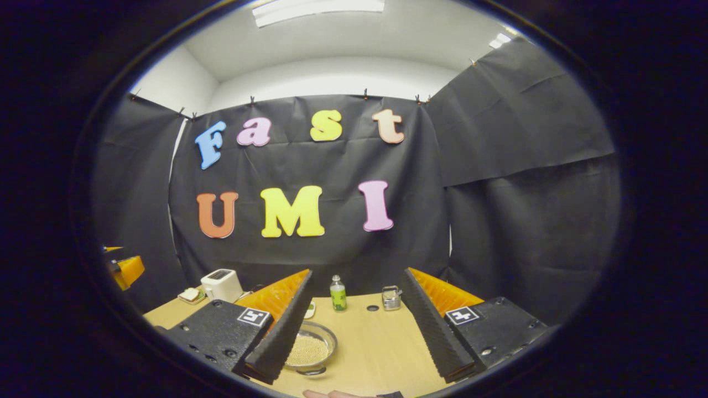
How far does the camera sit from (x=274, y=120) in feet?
3.150

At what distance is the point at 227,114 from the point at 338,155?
904 mm

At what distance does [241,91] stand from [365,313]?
6.052 feet

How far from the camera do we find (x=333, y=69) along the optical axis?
1149mm

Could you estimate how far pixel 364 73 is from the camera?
3.936 ft

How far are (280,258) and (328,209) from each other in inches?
16.28

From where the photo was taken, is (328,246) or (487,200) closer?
(487,200)

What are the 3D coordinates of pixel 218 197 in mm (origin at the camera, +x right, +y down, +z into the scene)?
(-811, -44, 816)

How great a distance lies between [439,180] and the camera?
39.06 inches

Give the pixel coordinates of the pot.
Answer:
(310, 348)

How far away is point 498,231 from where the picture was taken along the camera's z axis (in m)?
0.588

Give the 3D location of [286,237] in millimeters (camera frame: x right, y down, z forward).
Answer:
(-379, 213, 900)

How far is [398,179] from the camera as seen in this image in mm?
969

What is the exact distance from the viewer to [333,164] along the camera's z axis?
993 millimetres

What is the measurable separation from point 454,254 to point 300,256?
876 mm

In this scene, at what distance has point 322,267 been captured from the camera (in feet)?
2.908

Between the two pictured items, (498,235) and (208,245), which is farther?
(208,245)

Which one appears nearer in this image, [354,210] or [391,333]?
[391,333]
